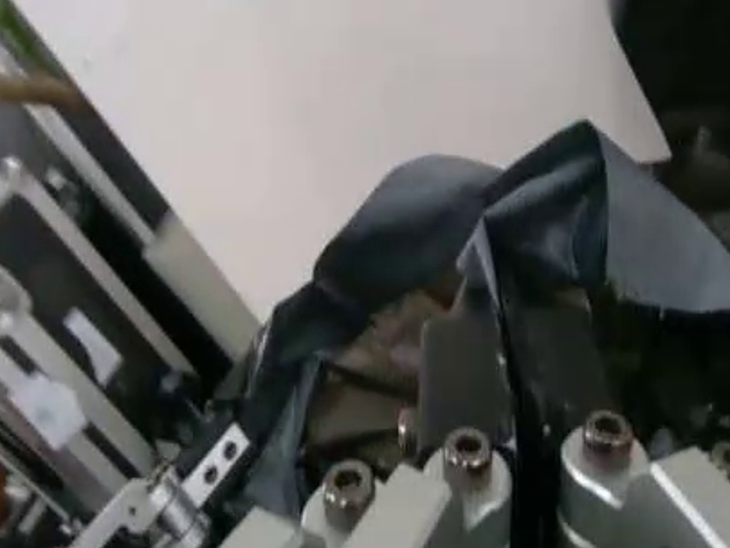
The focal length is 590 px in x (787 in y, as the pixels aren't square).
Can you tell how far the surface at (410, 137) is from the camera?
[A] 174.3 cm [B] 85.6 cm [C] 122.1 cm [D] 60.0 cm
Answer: [D]
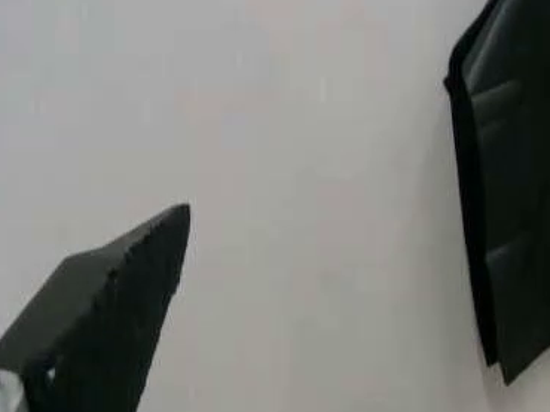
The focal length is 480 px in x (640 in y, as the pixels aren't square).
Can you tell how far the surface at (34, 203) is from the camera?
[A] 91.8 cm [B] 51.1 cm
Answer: [B]
